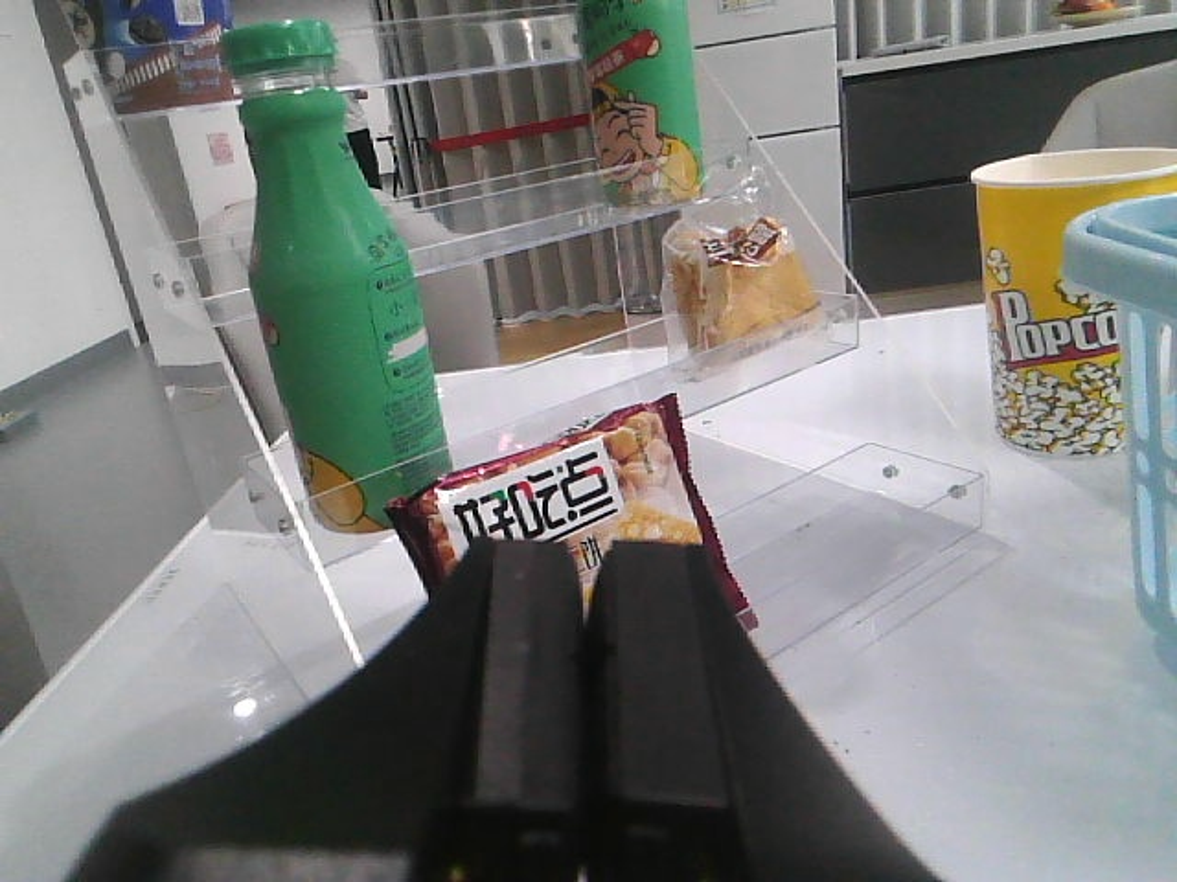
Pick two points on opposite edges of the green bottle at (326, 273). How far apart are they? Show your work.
Actual size: about 6.4 cm
Edge pixels: (250, 295), (406, 251)
Size in the image = sqrt((406 - 250)^2 + (295 - 251)^2) = 162 px
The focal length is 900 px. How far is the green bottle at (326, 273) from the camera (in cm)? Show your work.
Distance from the camera = focal length * actual size / size in the image = 900 * 6.4 / 162 = 35.6 cm
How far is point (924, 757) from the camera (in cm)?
35.6
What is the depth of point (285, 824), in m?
0.062
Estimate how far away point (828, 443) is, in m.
0.652
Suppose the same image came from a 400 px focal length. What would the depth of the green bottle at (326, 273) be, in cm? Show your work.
Distance from the camera = focal length * actual size / size in the image = 400 * 6.4 / 162 = 15.8 cm
